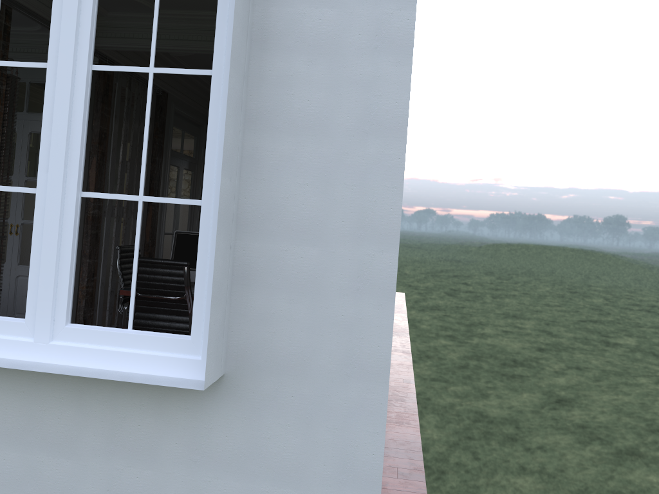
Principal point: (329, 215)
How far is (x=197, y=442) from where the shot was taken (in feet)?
8.02

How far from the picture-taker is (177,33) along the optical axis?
16.0ft

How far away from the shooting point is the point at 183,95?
276 inches

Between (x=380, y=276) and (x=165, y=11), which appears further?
(x=165, y=11)

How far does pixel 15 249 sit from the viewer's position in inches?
223

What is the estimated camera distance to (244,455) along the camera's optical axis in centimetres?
242

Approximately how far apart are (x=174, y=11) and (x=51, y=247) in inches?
112

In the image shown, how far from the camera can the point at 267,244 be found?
2.43 m

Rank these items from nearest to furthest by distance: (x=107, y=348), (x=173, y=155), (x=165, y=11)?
(x=107, y=348) → (x=165, y=11) → (x=173, y=155)

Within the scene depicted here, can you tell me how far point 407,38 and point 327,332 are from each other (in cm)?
128

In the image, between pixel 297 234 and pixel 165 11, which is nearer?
pixel 297 234

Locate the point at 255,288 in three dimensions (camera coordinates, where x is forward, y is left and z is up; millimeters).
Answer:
(2434, 318, -313)

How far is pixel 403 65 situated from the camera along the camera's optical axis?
2387mm

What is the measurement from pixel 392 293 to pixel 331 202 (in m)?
0.46

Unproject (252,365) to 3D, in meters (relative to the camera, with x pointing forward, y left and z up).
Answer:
(2.43, 0.33, -0.64)

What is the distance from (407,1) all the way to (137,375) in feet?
6.25

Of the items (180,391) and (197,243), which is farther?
(197,243)

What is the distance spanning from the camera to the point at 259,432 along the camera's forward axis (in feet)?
7.92

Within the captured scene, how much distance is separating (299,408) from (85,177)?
4.21 meters

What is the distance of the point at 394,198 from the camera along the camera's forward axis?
93.6 inches

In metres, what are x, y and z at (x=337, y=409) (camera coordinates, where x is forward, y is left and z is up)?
(2.38, -0.03, -0.81)

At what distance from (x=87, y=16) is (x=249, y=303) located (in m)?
1.41

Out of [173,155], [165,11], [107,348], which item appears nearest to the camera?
[107,348]
